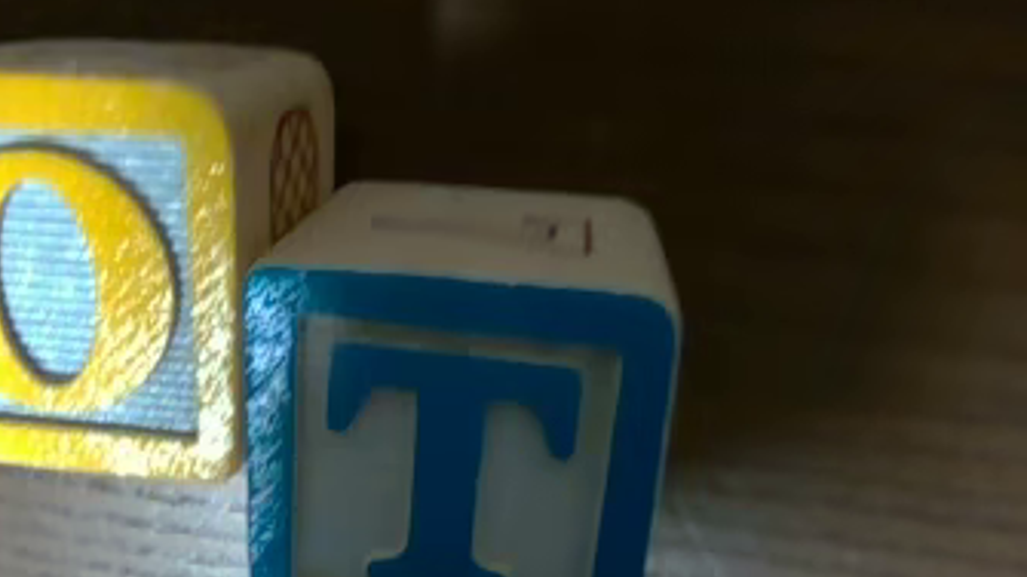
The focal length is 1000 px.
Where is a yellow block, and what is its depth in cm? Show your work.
Pixel: (41, 418)
Endpoints: (35, 75), (35, 464)
Apparent size = 464 - 75 = 389 px
Physical size: about 2.9 cm
Distance from the camera = focal length * physical size / apparent size = 1000 * 2.9 / 389 = 7.5 cm
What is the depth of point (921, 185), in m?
0.09
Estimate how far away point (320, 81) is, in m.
0.09
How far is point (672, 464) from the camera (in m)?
0.10
